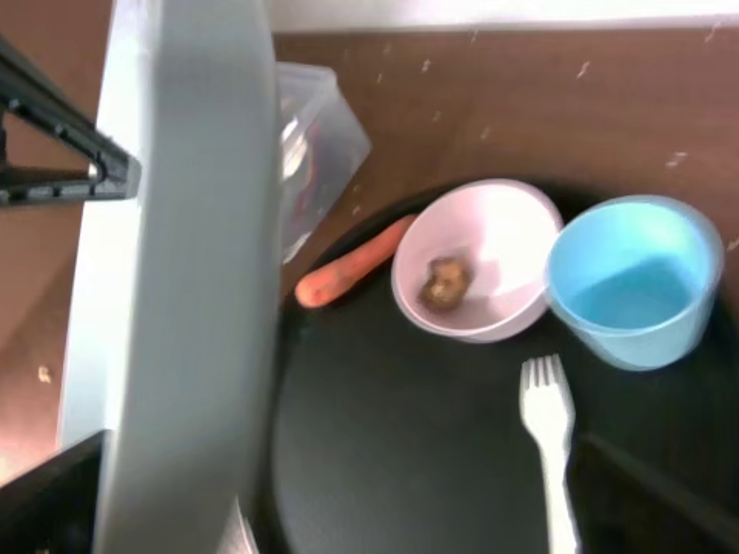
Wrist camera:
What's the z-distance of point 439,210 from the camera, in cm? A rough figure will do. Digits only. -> 39
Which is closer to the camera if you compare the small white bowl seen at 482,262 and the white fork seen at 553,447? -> white fork
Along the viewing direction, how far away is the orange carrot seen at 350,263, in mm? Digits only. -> 442
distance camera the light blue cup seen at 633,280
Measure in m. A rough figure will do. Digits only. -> 0.31
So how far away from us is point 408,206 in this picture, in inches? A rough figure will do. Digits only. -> 18
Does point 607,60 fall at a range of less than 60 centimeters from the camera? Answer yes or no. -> yes
